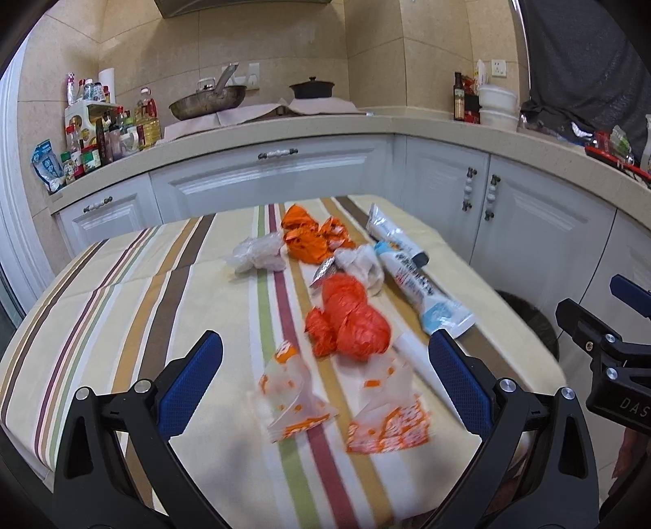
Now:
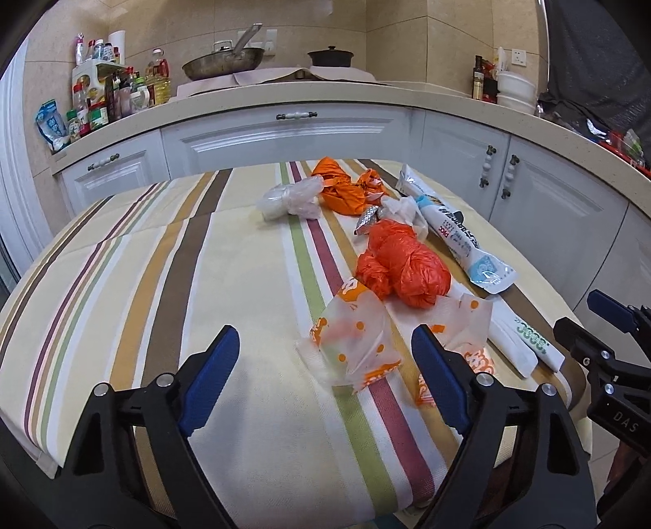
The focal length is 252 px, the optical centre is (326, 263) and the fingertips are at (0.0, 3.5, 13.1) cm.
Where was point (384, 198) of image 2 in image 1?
[339, 250]
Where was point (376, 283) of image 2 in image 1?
[318, 341]
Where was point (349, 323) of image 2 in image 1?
[282, 380]
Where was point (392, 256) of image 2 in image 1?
[332, 315]
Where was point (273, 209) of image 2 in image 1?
[240, 265]
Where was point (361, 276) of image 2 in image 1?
[308, 332]
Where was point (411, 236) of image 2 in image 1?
[353, 294]
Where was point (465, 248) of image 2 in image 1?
[418, 296]
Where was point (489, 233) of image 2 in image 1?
[458, 270]
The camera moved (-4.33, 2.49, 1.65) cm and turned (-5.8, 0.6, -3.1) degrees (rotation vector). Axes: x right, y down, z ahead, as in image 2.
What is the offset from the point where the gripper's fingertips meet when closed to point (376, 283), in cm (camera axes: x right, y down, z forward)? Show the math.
In image 1: (318, 341)
Lens distortion: small
Without the rotation = (318, 341) rotated by (5.8, -0.6, 3.1) degrees = (312, 313)
Parallax in x = 312 - 376 = -64 px
Pixels from centre = 312 - 326 = -14 px
Depth = (focal length * move right - pixels from centre * move ahead) / parallax = (252 * (-4.33) - (-14) * 1.65) / (-64) = (-1091.16 - (-23.1)) / (-64) = -1068.06 / (-64) = 16.7 cm
Right of the camera = (x - centre x) * depth / focal length = (376 - 326) * 16.7 / 252 = 3.3 cm
Down from the camera = (y - centre y) * depth / focal length = (283 - 263) * 16.7 / 252 = 1.3 cm
Offset = (right, down, depth) - fingertips = (3.3, 1.3, 16.7) - (0.0, 3.5, 13.1) = (3.3, -2.2, 3.6) cm
Is that point where the fingertips would close? no
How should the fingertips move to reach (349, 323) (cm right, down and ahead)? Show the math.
In image 1: (282, 380)
Lens distortion: small
Without the rotation = (282, 380) rotated by (5.8, -0.6, 3.1) degrees = (276, 348)
Parallax in x = 276 - 349 = -73 px
Pixels from centre = 276 - 326 = -50 px
Depth = (focal length * move right - pixels from centre * move ahead) / parallax = (252 * (-4.33) - (-50) * 1.65) / (-73) = (-1091.16 - (-82.5)) / (-73) = -1008.66 / (-73) = 13.8 cm
Right of the camera = (x - centre x) * depth / focal length = (349 - 326) * 13.8 / 252 = 1.3 cm
Down from the camera = (y - centre y) * depth / focal length = (323 - 263) * 13.8 / 252 = 3.3 cm
Offset = (right, down, depth) - fingertips = (1.3, 3.3, 13.8) - (0.0, 3.5, 13.1) = (1.3, -0.2, 0.7) cm
Is that point where the fingertips would close? maybe
